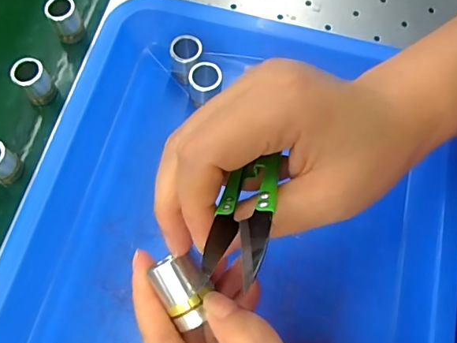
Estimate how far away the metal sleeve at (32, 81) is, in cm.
32.5
